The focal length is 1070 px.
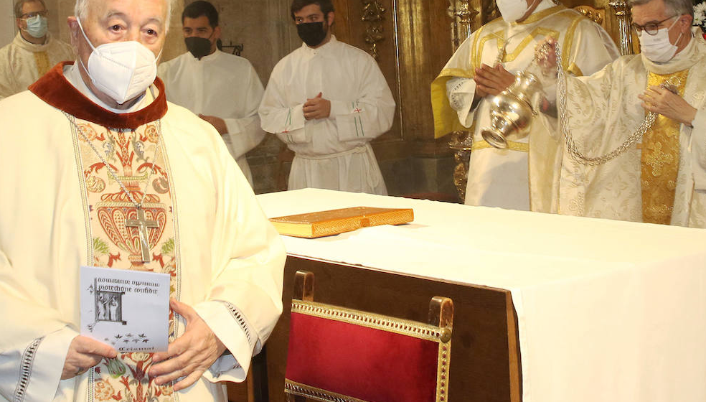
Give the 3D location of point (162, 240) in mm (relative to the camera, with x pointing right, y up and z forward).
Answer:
(-421, -88, 2375)

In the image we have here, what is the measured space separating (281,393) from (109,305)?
1.05m

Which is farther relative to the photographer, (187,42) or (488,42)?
(187,42)

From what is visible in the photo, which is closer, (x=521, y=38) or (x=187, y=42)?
(x=521, y=38)

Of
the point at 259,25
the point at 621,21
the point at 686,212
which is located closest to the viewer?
the point at 686,212

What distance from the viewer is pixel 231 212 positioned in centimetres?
248

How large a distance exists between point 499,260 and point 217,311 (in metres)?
0.76

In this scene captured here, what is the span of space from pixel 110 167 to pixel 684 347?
1441 mm

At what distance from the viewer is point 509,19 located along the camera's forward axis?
17.9 feet

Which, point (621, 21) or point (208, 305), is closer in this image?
point (208, 305)

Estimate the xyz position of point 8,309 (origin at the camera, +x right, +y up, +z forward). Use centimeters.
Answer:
(-68, -21, 213)

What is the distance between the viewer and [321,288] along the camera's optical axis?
290 centimetres

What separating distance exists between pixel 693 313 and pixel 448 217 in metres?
1.03

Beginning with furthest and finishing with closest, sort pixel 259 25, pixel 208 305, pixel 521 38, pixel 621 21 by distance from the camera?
pixel 259 25 → pixel 621 21 → pixel 521 38 → pixel 208 305

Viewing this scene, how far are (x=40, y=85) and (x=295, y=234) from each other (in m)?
1.02

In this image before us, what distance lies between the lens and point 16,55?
7.54 metres

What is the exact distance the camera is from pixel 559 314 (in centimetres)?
237

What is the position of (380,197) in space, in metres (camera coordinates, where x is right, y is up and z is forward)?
(0.11, 0.01, 4.19)

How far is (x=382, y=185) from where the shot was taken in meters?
6.83

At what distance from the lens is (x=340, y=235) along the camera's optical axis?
126 inches

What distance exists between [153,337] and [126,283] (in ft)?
0.41

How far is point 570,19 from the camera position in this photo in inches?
212

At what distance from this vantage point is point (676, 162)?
4.55 metres
